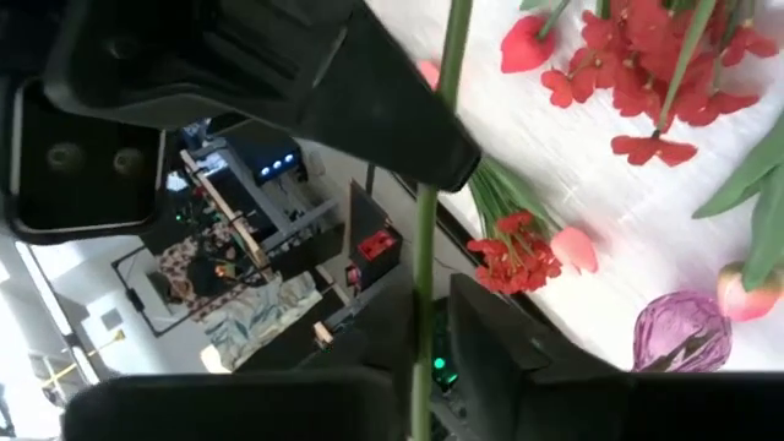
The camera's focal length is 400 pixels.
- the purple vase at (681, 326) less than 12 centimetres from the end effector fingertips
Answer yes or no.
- no
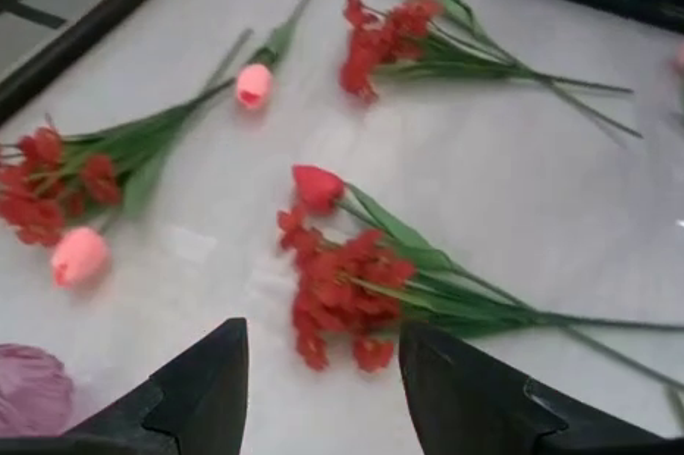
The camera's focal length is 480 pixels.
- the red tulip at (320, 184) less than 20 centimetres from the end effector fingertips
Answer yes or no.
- no
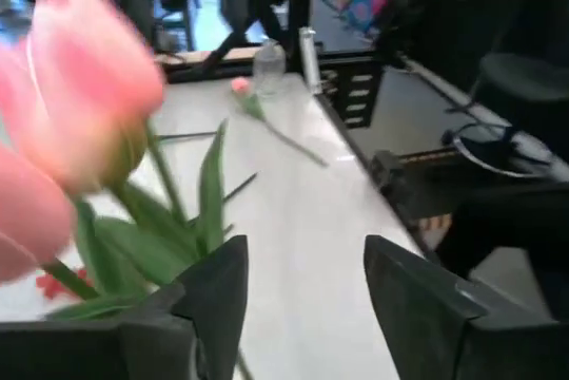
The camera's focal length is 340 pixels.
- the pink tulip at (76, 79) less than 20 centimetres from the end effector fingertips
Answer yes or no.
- yes
